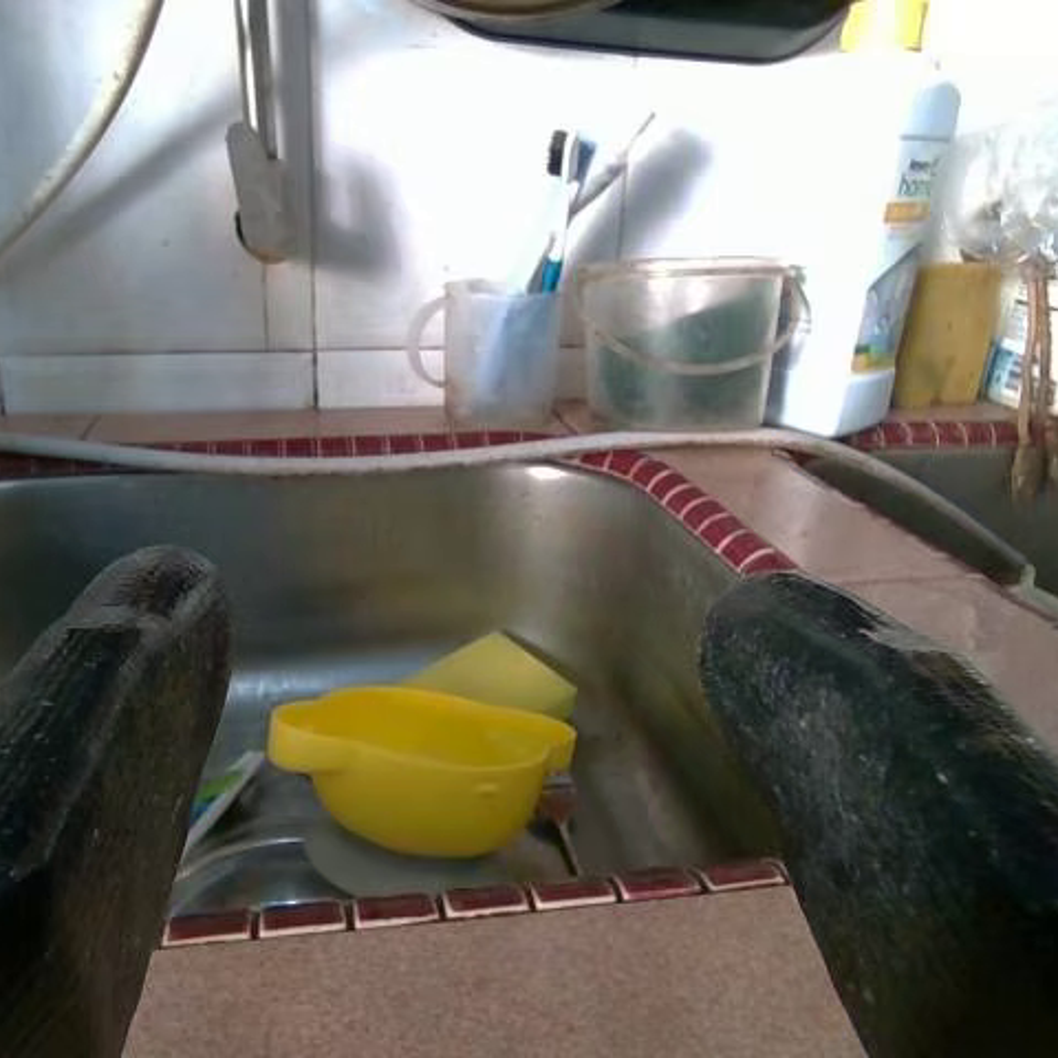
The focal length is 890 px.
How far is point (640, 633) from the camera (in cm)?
45.9
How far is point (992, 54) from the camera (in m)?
0.541
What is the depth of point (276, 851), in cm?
39.2
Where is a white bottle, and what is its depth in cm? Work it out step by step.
Pixel: (878, 159)
Edge pixels: (813, 430), (902, 55)
Size in the image = sqrt((902 - 813)^2 + (430 - 55)^2) = 385 px
Real size: about 19.7 cm
Depth = focal length * real size / size in the image = 890 * 19.7 / 385 = 45.5 cm
